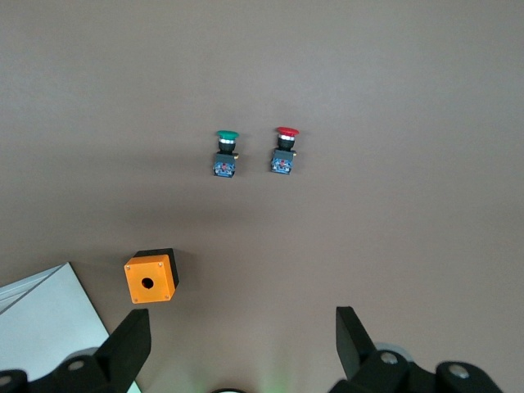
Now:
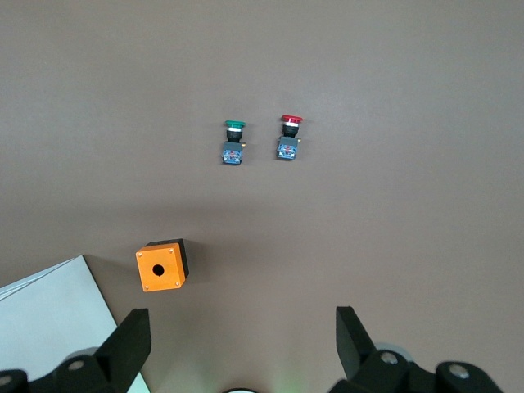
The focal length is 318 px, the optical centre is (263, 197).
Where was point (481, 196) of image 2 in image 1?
[476, 213]
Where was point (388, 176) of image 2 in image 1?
[384, 191]
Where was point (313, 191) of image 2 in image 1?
[306, 205]
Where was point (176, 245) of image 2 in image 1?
[165, 257]
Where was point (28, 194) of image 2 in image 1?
[8, 200]
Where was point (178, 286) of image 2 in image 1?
[168, 298]
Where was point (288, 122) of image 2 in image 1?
[284, 135]
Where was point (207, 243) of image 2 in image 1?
[197, 253]
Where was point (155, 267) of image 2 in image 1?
[144, 280]
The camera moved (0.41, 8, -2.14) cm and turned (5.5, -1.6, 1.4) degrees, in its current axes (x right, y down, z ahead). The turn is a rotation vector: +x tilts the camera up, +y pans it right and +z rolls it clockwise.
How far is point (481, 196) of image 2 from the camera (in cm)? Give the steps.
Same point in image 1: (476, 213)
Lens distortion: small
With the camera's turn undone = (476, 213) rotated by (-5.5, 1.6, -1.4) degrees = (492, 239)
Shift in y = 239 - 196 = 43 px
Pixels from centre = 239 - 197 = 42 px
Depth = (focal length · move down - pixels from centre · move ahead) / shift = (318 · 8 - 42 · (-2.14)) / 43 = (2544 - (-89.88)) / 43 = 2633.88 / 43 = 61.3 cm
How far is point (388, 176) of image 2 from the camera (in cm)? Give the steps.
Same point in image 1: (384, 191)
Lens distortion: small
With the camera's turn undone = (384, 191) rotated by (-5.5, 1.6, -1.4) degrees = (395, 219)
Shift in y = 219 - 176 = 43 px
Pixels from centre = 219 - 197 = 22 px
Depth = (focal length · move down - pixels from centre · move ahead) / shift = (318 · 8 - 22 · (-2.14)) / 43 = (2544 - (-47.08)) / 43 = 2591.08 / 43 = 60.3 cm
